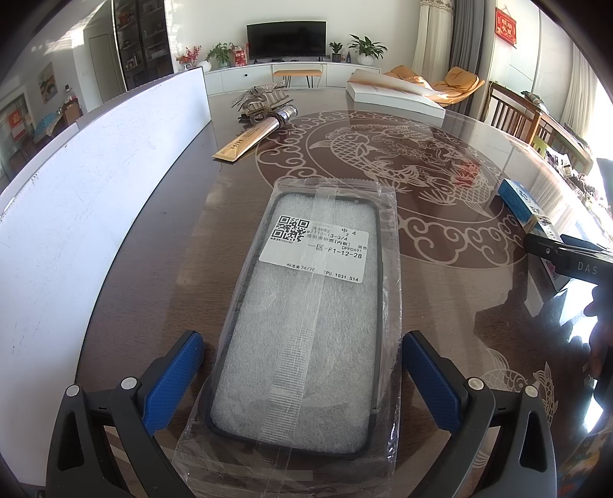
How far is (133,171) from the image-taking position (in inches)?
6.56

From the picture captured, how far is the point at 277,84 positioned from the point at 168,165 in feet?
0.607

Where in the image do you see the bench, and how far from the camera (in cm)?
[298,73], 183.3 cm

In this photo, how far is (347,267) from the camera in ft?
0.419

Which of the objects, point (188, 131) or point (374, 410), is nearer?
point (374, 410)

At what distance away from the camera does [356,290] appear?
0.120 m

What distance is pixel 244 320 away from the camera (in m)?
0.113

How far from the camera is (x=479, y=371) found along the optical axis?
0.330 feet

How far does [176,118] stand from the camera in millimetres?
221

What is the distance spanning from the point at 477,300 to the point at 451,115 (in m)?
0.539

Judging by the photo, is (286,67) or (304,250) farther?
(286,67)

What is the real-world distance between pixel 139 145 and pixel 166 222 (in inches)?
3.46

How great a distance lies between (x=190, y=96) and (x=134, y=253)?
237 millimetres

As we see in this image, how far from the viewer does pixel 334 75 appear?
1981 millimetres

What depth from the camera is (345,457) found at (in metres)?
0.071

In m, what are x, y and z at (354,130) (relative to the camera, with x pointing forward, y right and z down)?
(0.280, 0.073, -0.184)

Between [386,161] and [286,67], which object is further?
[286,67]

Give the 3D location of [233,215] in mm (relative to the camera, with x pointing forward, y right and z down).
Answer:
(177, -52, -38)
